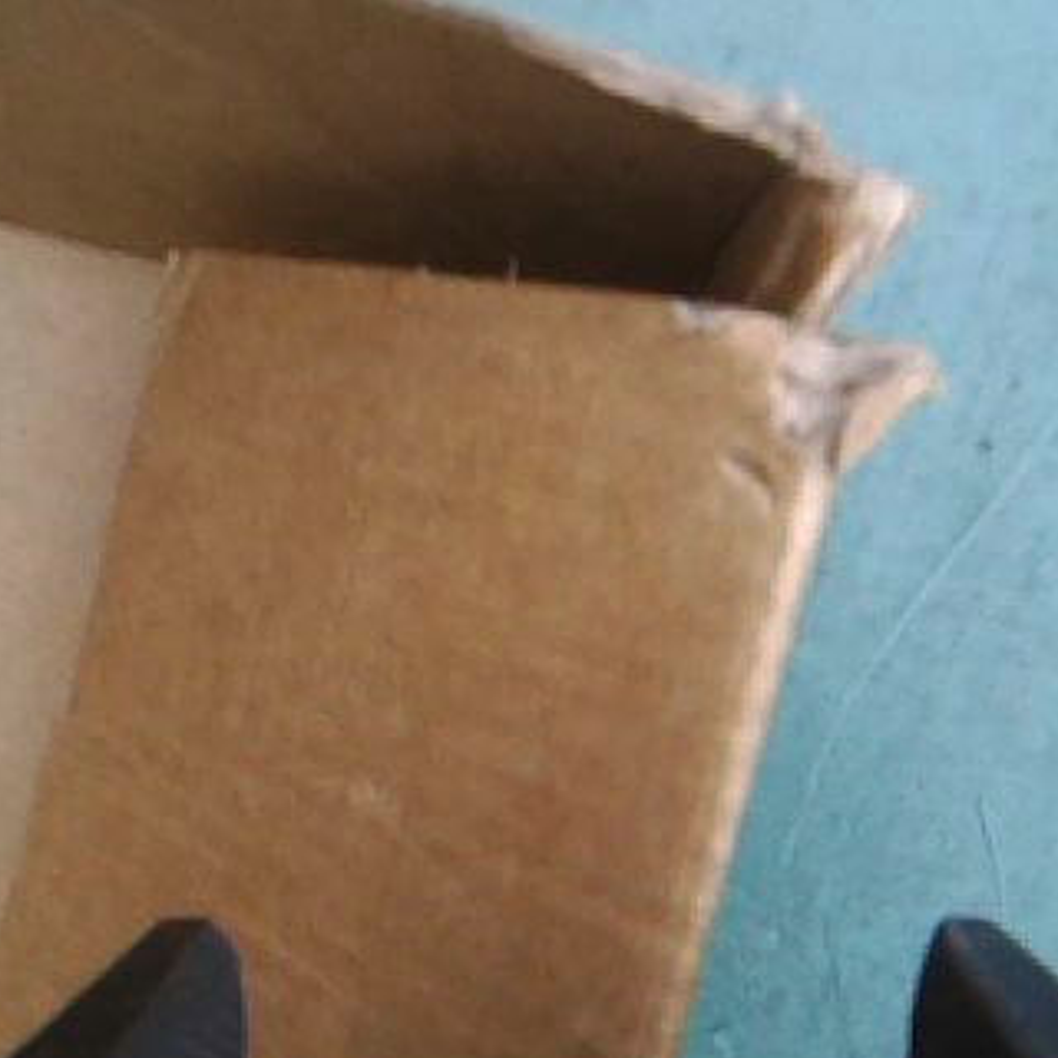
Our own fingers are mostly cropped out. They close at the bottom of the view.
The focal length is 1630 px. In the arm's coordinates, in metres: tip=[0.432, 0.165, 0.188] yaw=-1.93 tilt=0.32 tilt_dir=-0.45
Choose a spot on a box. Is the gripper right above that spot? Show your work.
Box: pixel (87, 223)
Where the gripper would land: (534, 805)
Offset right in the image ≈ -0.059 m
Offset up in the image ≈ 0.076 m
Image right, in the arm's axes = (cos(yaw), sin(yaw)) = (cos(-1.93), sin(-1.93)) = (-0.352, -0.936)
Image up, in the arm's axes = (-sin(yaw), cos(yaw)) = (0.936, -0.352)
Move = offset right × image right + offset up × image up = -0.059 × (-0.352, -0.936) + 0.076 × (0.936, -0.352) = (0.092, 0.028) m
Target = tip + move = (0.432, 0.165) + (0.092, 0.028) = (0.524, 0.193) m
Length of the move = √(0.092² + 0.028²) = 0.096 m
Lined up (within 0.02 m)? 0.096 ≥ 0.02, so no
